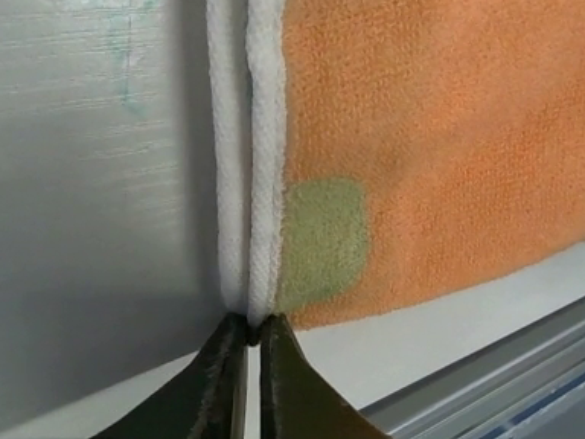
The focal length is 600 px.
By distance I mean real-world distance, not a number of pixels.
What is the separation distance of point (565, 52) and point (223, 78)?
0.081m

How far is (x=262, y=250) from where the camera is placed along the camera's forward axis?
0.404 feet

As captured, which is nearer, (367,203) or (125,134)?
(125,134)

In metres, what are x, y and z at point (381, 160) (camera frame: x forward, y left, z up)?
(0.122, -0.018, 0.012)

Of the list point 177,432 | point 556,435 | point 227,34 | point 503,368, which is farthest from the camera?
point 556,435

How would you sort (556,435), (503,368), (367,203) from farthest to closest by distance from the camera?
1. (556,435)
2. (503,368)
3. (367,203)

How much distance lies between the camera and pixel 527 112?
14.0 centimetres

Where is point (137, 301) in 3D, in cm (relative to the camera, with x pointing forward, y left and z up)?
(12.8, 3.3, -1.8)

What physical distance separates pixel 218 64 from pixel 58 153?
0.031m

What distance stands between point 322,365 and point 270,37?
0.118 meters

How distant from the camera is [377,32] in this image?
0.339 ft

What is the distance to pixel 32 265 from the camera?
0.357 ft

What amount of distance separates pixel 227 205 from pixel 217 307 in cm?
3.4

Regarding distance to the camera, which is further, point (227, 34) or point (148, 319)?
point (148, 319)

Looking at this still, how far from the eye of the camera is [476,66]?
0.396 feet

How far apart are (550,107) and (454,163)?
0.099ft

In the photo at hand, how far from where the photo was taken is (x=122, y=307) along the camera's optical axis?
4.99 inches

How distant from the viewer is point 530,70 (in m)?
0.132

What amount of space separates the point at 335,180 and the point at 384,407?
5.61 inches

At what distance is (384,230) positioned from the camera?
13.6 centimetres

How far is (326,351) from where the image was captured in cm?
18.5

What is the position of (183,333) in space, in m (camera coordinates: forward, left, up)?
(0.142, 0.026, -0.027)

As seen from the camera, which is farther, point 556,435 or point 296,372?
point 556,435
